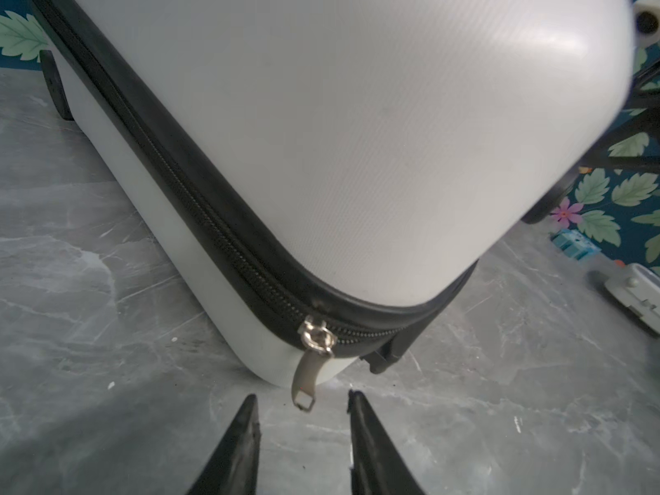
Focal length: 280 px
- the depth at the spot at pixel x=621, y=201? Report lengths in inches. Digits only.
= 22.6
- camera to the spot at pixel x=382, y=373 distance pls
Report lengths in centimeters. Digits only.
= 22.1
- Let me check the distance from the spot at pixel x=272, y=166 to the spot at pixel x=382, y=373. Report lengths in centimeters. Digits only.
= 19.2
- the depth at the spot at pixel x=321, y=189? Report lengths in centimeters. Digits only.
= 7.2
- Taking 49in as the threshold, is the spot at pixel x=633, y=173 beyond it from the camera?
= No
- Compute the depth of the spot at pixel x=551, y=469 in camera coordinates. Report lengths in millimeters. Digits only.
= 223
